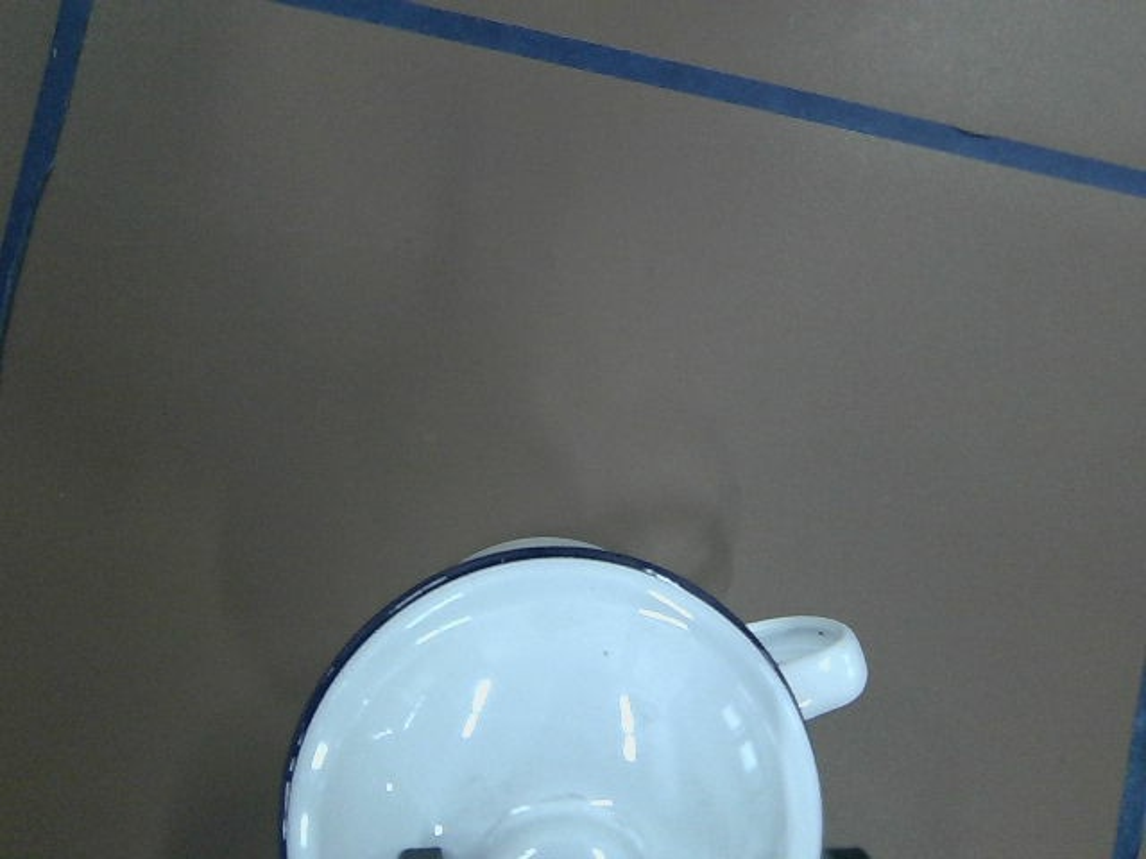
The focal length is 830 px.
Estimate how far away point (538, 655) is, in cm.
17.0
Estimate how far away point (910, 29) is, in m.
0.287
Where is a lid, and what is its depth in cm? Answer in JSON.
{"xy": [563, 702], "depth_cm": 17.2}
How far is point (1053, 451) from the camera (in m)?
0.284
